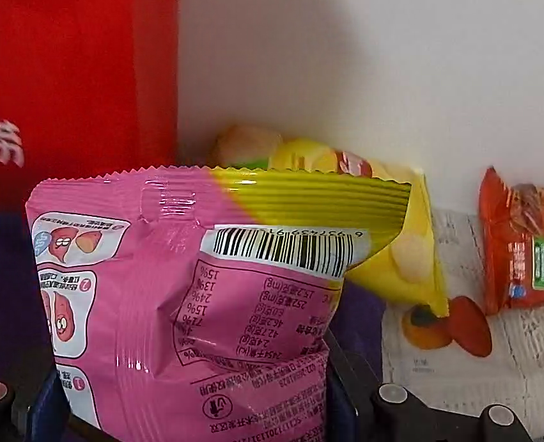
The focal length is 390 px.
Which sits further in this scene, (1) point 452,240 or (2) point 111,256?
(1) point 452,240

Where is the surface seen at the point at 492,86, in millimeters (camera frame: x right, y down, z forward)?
(178, -101, 263)

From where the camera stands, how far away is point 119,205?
93mm

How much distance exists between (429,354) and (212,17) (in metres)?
0.261

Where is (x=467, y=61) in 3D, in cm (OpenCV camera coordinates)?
(15.0, -11.3, 25.0)

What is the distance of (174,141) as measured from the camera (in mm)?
285

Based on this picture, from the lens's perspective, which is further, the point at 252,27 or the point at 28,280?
the point at 252,27

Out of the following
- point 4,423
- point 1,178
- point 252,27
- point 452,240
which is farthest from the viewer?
point 452,240

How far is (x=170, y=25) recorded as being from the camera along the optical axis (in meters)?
0.202

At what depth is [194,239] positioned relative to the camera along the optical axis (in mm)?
84

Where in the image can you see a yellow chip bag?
(401, 244)

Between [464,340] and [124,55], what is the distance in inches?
10.78

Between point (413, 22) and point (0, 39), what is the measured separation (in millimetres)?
244

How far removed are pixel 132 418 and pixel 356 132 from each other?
0.269 m

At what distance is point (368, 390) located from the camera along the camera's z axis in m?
0.080

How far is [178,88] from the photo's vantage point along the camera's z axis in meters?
0.265

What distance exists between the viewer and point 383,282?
0.781 ft

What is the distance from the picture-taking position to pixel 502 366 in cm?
24.3

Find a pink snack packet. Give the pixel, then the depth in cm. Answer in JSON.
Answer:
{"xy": [186, 323], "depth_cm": 7.7}
